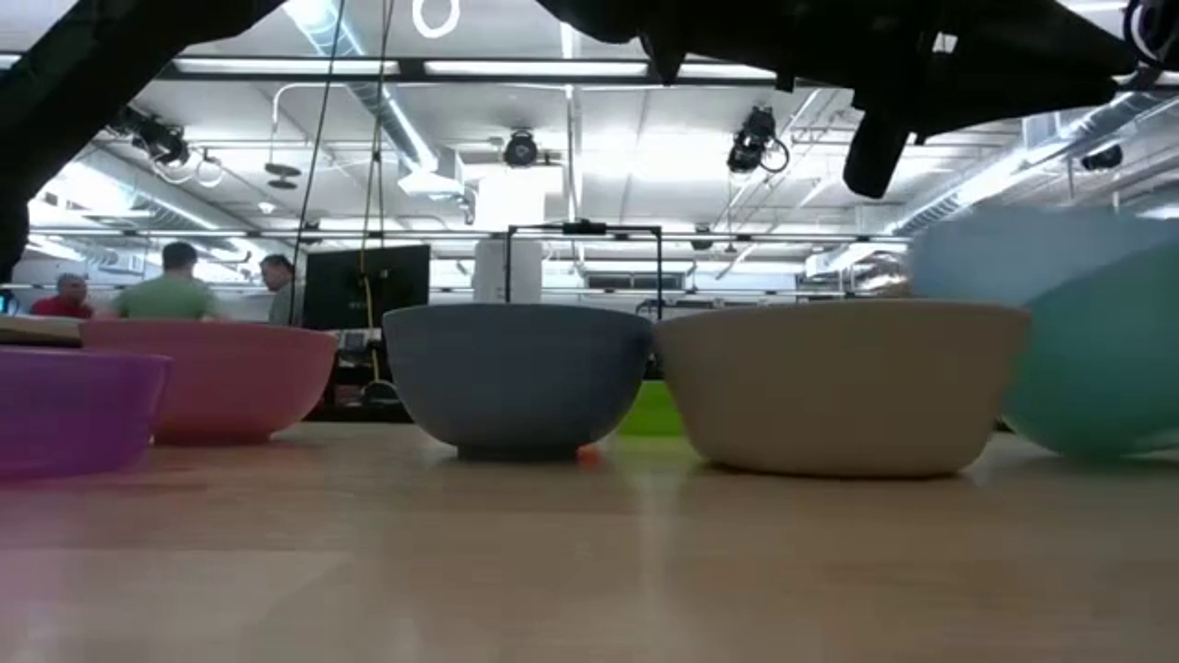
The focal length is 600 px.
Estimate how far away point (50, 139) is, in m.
0.371
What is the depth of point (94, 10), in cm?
35.4
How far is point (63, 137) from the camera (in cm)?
37.6
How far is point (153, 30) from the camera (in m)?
0.366
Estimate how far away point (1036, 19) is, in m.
0.261
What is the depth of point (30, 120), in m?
0.355
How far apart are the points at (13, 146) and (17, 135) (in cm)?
0.8
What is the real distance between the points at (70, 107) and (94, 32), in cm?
4.9
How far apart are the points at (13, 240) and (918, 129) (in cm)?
55.2
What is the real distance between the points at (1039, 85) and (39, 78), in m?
0.540
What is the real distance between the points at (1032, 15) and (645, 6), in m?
0.187
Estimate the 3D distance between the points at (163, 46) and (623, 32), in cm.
29.0
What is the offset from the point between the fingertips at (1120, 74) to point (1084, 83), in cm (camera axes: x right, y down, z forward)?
-0.9, 0.0, 0.9
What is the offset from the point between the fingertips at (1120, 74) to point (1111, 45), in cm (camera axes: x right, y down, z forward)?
-1.2, -0.9, -0.9
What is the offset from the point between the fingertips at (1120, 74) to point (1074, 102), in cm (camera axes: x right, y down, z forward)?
-1.1, 0.8, 1.1
